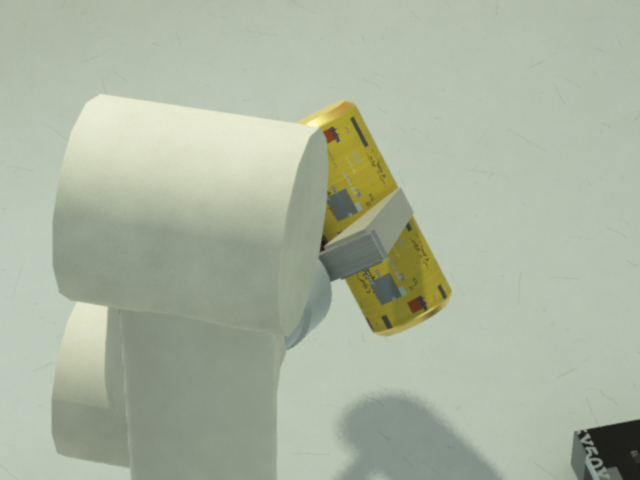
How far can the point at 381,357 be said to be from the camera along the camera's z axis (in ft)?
5.086

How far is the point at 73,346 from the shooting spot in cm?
112.3

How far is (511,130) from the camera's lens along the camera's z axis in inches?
68.42

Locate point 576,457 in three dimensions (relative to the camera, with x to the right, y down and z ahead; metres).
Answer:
(0.160, 0.135, 1.460)

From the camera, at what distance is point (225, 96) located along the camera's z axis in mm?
1768

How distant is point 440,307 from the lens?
4.494ft

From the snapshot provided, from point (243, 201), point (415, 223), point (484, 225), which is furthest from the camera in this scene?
point (484, 225)

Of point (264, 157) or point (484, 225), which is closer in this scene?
point (264, 157)

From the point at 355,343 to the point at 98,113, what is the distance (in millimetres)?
642

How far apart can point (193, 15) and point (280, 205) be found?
95.9 centimetres

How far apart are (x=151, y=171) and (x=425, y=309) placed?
0.466 m

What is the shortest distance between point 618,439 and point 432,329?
0.574 ft

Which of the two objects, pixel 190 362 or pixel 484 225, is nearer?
pixel 190 362

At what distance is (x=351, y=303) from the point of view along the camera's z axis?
159.1 cm

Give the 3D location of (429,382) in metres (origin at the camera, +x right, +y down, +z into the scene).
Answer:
(0.072, 0.093, 1.532)

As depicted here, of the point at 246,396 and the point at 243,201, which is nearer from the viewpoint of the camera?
the point at 243,201

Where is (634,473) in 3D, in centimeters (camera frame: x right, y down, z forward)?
(19.1, 14.2, 142.8)

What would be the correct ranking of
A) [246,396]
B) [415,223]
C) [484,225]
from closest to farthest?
[246,396]
[415,223]
[484,225]

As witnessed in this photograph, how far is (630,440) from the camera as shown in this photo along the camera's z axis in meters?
1.449

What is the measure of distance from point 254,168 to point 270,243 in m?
0.031

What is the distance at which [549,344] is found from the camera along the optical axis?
156.0cm

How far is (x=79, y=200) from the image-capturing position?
3.025 ft

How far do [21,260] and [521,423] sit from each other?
0.371 meters
